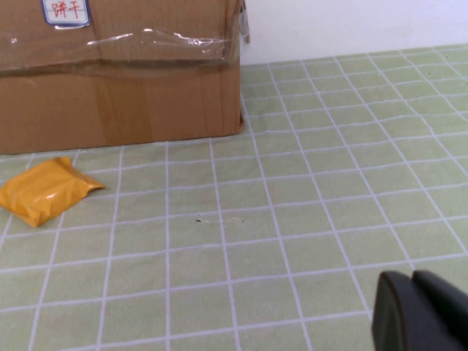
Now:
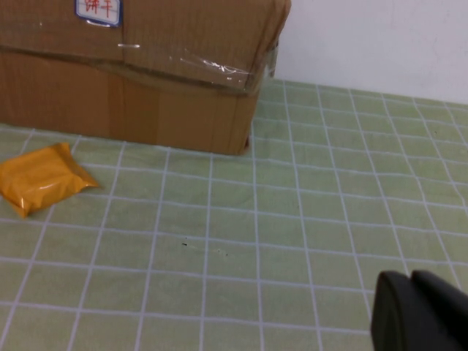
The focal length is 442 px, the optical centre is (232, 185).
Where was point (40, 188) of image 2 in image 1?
[46, 197]
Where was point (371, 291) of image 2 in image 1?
[398, 224]
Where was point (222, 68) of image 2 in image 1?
[197, 41]
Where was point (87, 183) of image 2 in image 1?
[92, 185]
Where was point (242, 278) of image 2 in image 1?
[262, 238]
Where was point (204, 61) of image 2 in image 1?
[177, 38]
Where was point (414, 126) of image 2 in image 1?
[407, 73]
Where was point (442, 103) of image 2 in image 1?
[430, 48]
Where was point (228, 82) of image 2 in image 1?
[206, 55]
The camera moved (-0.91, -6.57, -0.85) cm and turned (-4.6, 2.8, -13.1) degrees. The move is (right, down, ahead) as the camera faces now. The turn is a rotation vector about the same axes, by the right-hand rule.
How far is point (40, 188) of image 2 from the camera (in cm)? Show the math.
Match in image 1: (46, 197)
Lens distortion: small
With the camera's turn undone = (46, 197) rotated by (4.6, -2.8, 13.1) degrees = (25, 115)
Disparity in y = 115 - 188 = -73 px
Pixels from centre = 115 - 185 = -70 px
Depth = (focal length × move down - pixels from centre × move ahead) / disparity = (442 × (-6.57) - (-70) × (-0.85)) / (-73) = (-2903.94 - 59.5) / (-73) = -2963.44 / (-73) = 40.6 cm
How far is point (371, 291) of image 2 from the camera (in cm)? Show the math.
Match in image 1: (398, 224)
Lens distortion: small
With the camera's turn undone = (398, 224) rotated by (4.6, -2.8, 13.1) degrees = (364, 222)
Disparity in y = 222 - 291 = -69 px
Pixels from centre = 222 - 185 = 37 px
Depth = (focal length × move down - pixels from centre × move ahead) / disparity = (442 × (-6.57) - 37 × (-0.85)) / (-69) = (-2903.94 - (-31.45)) / (-69) = -2872.49 / (-69) = 41.6 cm
